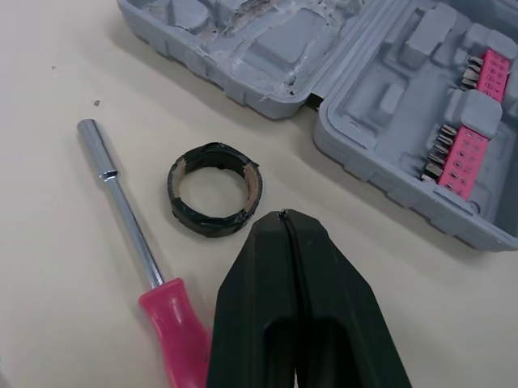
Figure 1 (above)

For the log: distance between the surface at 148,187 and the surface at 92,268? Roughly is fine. 41 mm.
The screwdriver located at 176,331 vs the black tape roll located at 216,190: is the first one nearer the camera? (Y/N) Y.
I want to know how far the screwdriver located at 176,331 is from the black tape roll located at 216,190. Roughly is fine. 63 mm.
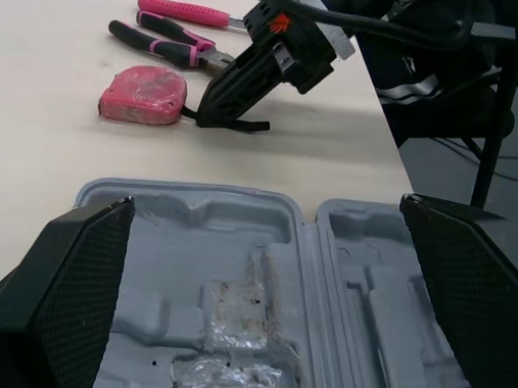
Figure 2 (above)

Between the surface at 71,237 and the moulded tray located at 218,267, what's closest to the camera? The surface at 71,237.
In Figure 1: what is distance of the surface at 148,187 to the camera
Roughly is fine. 145 mm.
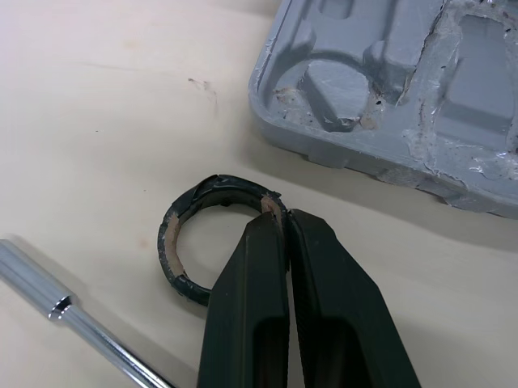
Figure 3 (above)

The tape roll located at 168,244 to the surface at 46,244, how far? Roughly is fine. 47 mm.
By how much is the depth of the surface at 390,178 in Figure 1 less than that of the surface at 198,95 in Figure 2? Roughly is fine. 177 mm.
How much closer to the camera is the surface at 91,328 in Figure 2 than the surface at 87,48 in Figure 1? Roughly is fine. 102 mm.
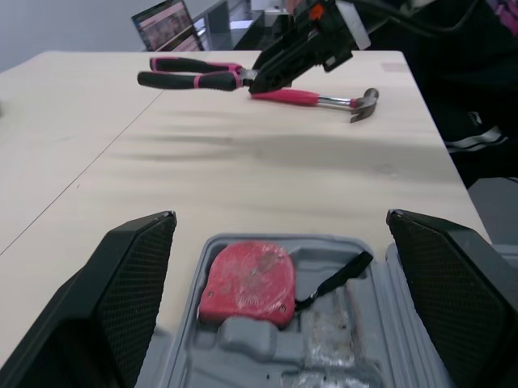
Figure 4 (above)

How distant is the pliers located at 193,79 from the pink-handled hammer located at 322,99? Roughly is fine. 190 mm.
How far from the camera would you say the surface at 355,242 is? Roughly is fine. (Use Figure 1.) 144 mm.
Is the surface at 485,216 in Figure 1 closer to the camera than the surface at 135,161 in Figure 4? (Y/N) Y.
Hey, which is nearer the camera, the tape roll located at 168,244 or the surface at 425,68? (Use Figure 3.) The tape roll located at 168,244.
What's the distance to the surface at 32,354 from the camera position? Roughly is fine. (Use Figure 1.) 113 mm.
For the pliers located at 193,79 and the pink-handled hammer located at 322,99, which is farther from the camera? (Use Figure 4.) The pink-handled hammer.
